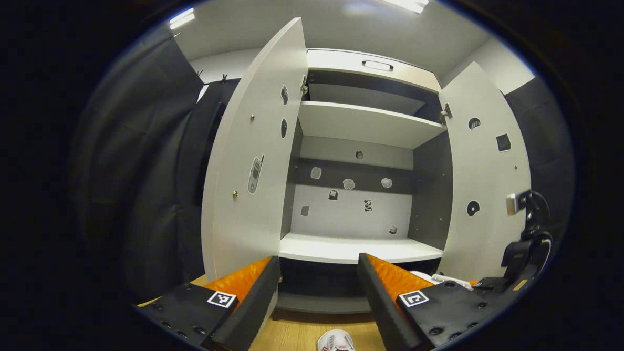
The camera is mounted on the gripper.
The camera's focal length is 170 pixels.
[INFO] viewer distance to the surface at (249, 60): 112.9 cm.
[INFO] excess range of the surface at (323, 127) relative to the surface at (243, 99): 44.1 cm.
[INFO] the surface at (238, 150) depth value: 15.5 cm.
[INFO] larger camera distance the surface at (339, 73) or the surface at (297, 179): The surface at (297, 179).
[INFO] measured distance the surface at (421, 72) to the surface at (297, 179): 70.9 cm.
